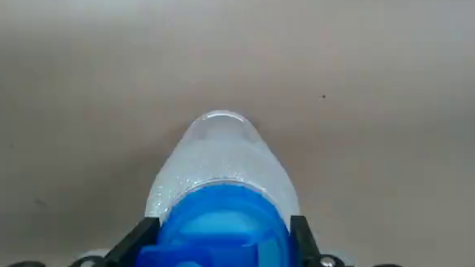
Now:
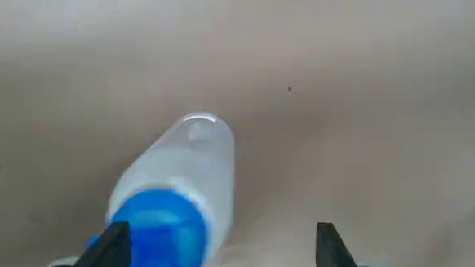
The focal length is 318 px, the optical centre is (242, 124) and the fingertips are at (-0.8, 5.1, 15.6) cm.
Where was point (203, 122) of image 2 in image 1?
[234, 120]
